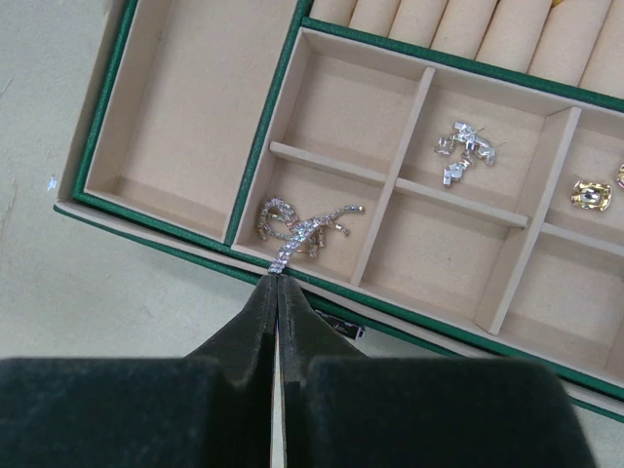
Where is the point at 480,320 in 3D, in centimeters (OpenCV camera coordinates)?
(6.0, 3.1, 15.6)

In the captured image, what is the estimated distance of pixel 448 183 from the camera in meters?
0.16

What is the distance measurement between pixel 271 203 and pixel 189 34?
0.259 ft

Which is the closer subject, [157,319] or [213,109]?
[213,109]

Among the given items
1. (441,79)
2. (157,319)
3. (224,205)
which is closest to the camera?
(441,79)

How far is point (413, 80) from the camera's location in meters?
0.15

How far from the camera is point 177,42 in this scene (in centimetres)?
17.2

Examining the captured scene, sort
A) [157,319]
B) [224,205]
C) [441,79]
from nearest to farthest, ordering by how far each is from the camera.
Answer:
[441,79] → [224,205] → [157,319]

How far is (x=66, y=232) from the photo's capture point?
8.84 inches

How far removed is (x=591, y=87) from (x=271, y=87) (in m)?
0.10

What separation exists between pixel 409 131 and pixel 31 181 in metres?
0.21

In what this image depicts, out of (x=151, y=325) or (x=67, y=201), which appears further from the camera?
(x=151, y=325)

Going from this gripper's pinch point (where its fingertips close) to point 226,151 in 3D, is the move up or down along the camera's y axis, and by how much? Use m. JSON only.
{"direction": "up", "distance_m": 0.051}

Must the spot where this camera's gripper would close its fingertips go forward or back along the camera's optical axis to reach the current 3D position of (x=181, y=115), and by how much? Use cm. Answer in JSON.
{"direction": "forward", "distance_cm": 2.4}

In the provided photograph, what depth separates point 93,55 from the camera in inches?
8.65

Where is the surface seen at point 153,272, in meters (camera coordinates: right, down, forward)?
(-0.084, 0.020, 0.218)

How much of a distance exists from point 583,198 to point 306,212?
0.10 m

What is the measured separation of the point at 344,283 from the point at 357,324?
1.6 cm

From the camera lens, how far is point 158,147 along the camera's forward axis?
0.573ft

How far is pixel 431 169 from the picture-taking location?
161 mm

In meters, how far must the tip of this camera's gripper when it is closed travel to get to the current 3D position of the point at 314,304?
0.01

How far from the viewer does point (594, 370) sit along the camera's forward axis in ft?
0.48

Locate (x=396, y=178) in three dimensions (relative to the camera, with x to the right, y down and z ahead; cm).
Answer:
(2.9, -1.9, 14.9)

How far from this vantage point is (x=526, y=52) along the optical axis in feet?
0.47

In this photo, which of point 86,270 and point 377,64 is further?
point 86,270

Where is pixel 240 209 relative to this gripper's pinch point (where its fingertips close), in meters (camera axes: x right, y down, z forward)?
(-0.014, -0.027, 0.003)

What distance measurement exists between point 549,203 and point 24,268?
25.7 centimetres
